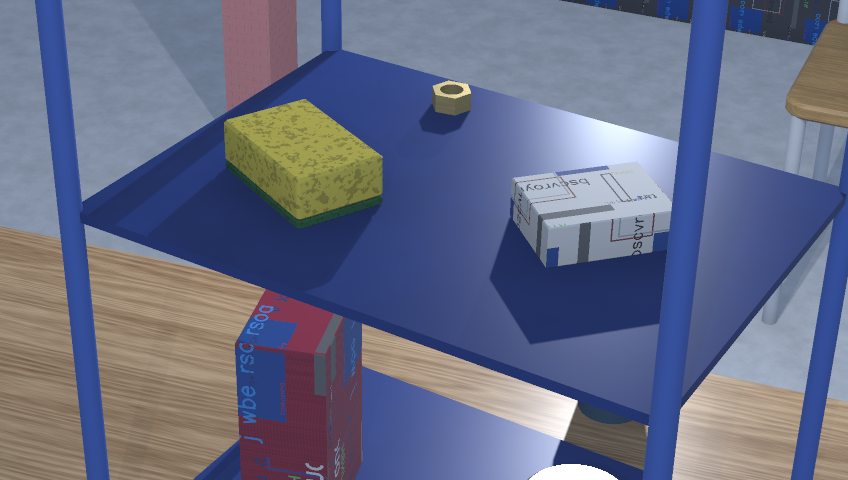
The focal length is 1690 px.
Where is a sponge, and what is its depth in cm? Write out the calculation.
Position in the image: (303, 163)
Endpoints: (268, 202), (336, 123)
Apparent size = √((336 − 268)² + (202 − 123)²) = 104 px
True size ≈ 7.1 cm
Depth = focal length × true size / apparent size = 1690 × 7.1 / 104 = 115.4 cm
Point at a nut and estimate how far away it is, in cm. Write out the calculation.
Position in the image: (451, 98)
Endpoints: (432, 98), (470, 98)
Apparent size = 470 − 432 = 38 px
True size ≈ 2.7 cm
Depth = focal length × true size / apparent size = 1690 × 2.7 / 38 = 120.1 cm
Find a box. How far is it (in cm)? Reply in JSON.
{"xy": [591, 213], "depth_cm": 102.3}
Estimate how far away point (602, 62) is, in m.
4.141
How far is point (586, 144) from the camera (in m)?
1.162
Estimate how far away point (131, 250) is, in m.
3.343
